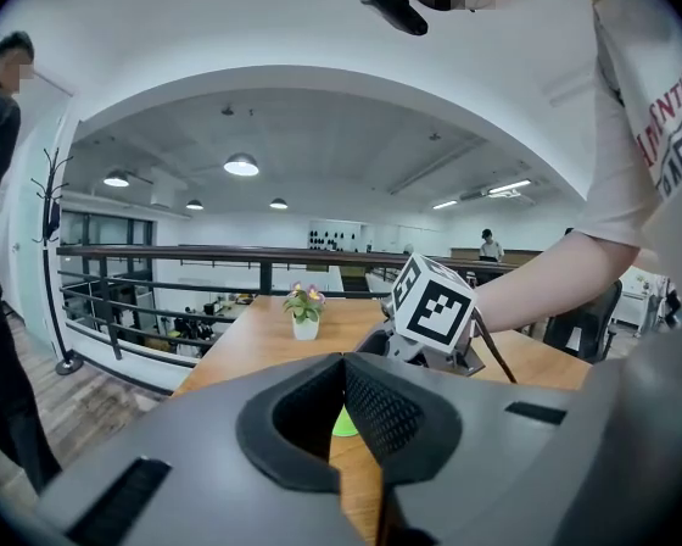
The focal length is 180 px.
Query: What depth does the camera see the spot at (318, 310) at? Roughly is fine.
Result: roughly 0.5 m
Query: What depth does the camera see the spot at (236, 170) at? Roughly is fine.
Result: roughly 2.1 m
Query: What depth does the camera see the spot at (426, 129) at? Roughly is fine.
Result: roughly 2.3 m
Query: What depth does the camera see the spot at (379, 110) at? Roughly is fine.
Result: roughly 2.1 m
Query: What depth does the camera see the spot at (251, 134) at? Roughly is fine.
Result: roughly 2.5 m
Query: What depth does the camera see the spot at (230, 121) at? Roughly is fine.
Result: roughly 2.1 m
